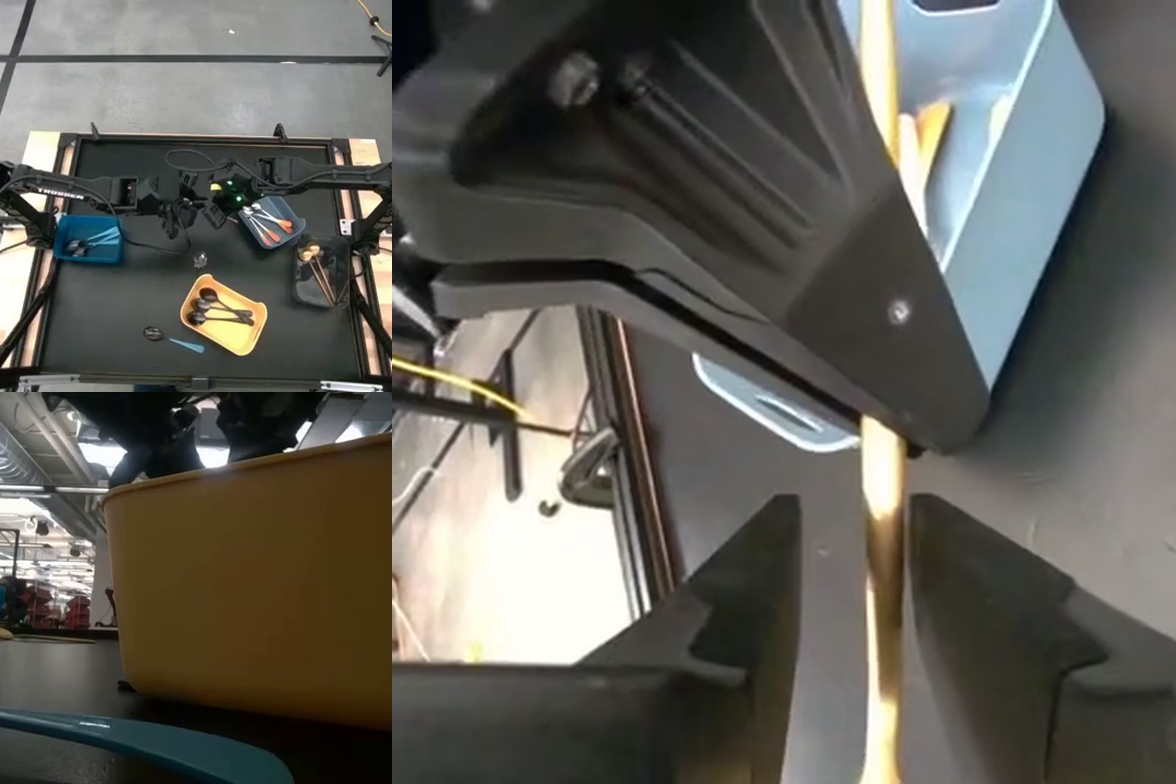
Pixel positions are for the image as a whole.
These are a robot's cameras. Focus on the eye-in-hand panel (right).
[request] Do you think pixel (868, 296) or pixel (706, 376) is closer to the camera?
[reply] pixel (868, 296)
[request] In three-dimensional space, how far apart are pixel (915, 360) and pixel (850, 218)?
[reply] about 24 millimetres
[request] Which of these is closer to the viewer: pixel (915, 360) or pixel (541, 107)?
[reply] pixel (541, 107)
